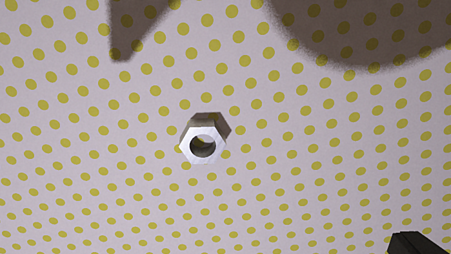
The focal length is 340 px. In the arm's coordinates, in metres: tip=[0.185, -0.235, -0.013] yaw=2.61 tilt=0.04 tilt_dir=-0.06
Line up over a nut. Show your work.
Nut: at (202, 152)
Spot straight below the gripper: (194, 115)
Gap right in the picture ≈ 0.004 m
Gap up in the picture ≈ -0.017 m
Picture right, in the arm's axes = (cos(yaw), sin(yaw)) = (cos(2.61), sin(2.61)) = (-0.862, 0.507)
Picture up, in the arm's axes = (-sin(yaw), cos(yaw)) = (-0.507, -0.862)
Move = gap right * picture right + gap up * picture up = 0.004 * (-0.862, 0.507) + (-0.017) * (-0.507, -0.862) = (0.005, 0.017) m
New position = tip + move = (0.185, -0.235) + (0.005, 0.017) = (0.190, -0.218) m
Distance to move = sqrt(0.005^2 + 0.017^2) = 0.018 m
Lined up already (within 0.02 m)? 0.018 < 0.02, so yes
